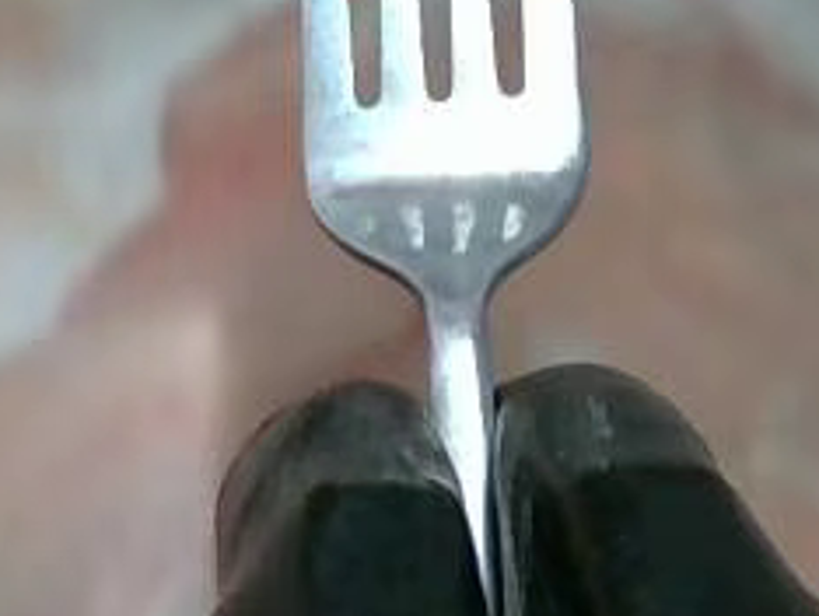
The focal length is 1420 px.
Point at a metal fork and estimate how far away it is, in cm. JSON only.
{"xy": [453, 187], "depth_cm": 11.9}
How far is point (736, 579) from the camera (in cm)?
6.9
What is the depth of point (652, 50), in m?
0.221
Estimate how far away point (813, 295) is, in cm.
19.6
